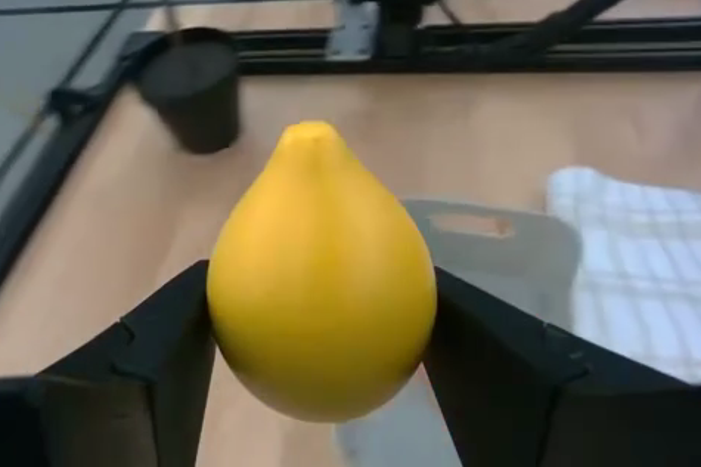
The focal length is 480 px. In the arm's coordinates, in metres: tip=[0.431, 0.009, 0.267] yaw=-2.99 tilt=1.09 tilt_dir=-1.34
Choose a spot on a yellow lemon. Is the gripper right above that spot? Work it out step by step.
Yellow lemon: pixel (323, 287)
Going straight down, the gripper lands at: (323, 288)
Error right in the picture ≈ 0.001 m
Error up in the picture ≈ -0.019 m
Picture right, in the arm's axes = (cos(yaw), sin(yaw)) = (cos(-2.99), sin(-2.99)) = (-0.989, -0.151)
Picture up, in the arm's axes = (-sin(yaw), cos(yaw)) = (0.151, -0.989)
Move = error right × picture right + error up × picture up = 0.001 × (-0.989, -0.151) + (-0.019) × (0.151, -0.989) = (-0.004, 0.019) m
Target = tip + move = (0.431, 0.009) + (-0.004, 0.019) = (0.427, 0.028) m
Length of the move = √((-0.004)² + 0.019²) = 0.019 m
Lined up (within 0.02 m)? 0.019 < 0.02, so yes
